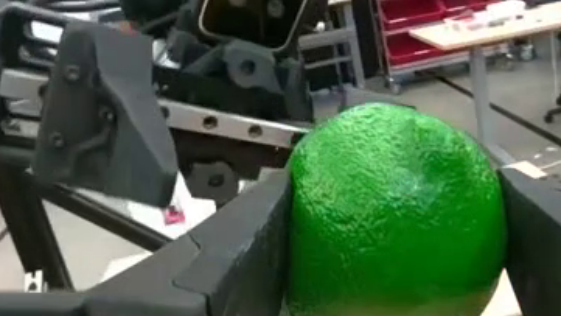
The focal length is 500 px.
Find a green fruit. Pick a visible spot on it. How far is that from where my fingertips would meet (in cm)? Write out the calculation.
Where the fingertips would meet: at (391, 188), depth ≈ 10.9 cm
Green fruit: at (397, 231), depth ≈ 8.9 cm
Forward = object depth − fingertip depth = 8.9 − 10.9 = -2.0 cm
Right of the fingertips ≈ -0.1 cm
Down from the fingertips ≈ 0.4 cm
Straight-line distance = √(forward² + right² + down²) = √((-2.0)² + (-0.1)² + 0.4²) = 2.0 cm
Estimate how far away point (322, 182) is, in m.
0.094
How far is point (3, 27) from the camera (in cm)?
17.3
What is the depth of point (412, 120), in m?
0.100
